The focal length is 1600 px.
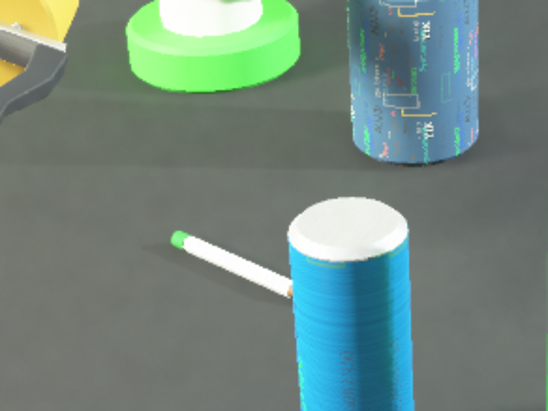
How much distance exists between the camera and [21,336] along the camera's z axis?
0.892m

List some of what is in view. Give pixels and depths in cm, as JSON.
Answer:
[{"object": "jar", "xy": [413, 45], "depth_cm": 99.2}]

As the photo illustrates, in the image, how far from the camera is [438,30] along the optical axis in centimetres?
99.0

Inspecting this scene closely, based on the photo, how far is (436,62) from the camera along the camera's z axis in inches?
39.33

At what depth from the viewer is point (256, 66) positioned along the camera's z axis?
115.6cm

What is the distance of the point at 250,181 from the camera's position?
3.403ft

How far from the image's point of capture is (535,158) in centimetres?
103.7
